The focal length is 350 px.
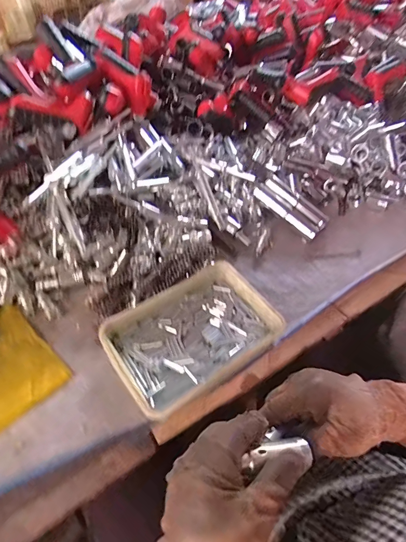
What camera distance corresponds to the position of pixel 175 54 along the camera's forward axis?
33.01 inches

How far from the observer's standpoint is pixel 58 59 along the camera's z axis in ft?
2.102

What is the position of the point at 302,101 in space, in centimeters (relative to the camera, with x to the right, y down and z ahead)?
(22.6, -38.2, 79.0)

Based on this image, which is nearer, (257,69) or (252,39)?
(257,69)

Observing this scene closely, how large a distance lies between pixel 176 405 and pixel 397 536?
22.6 centimetres

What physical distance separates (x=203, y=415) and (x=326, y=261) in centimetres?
31.4

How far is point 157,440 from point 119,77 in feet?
2.095

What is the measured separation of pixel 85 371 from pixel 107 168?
0.312 metres

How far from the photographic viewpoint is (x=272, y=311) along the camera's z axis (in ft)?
1.486

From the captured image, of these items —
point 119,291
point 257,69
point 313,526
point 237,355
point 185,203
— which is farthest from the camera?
point 257,69

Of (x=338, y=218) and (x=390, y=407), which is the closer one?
(x=390, y=407)

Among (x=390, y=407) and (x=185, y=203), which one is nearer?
(x=390, y=407)

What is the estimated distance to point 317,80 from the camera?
79.3 centimetres

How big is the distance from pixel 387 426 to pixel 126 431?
263 mm

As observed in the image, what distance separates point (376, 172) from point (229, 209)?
301 millimetres

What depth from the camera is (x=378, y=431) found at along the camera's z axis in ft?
1.031

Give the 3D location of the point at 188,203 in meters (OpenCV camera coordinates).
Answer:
(-0.024, -0.114, 0.591)

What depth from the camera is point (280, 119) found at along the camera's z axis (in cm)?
76.9

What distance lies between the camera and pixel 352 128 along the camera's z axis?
2.276 ft

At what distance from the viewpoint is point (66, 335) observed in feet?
1.517

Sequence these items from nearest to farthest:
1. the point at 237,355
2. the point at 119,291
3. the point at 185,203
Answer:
1. the point at 237,355
2. the point at 119,291
3. the point at 185,203

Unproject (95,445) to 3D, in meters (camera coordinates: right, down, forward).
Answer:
(-0.115, 0.186, 0.373)

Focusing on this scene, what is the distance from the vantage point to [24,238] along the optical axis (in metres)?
0.486
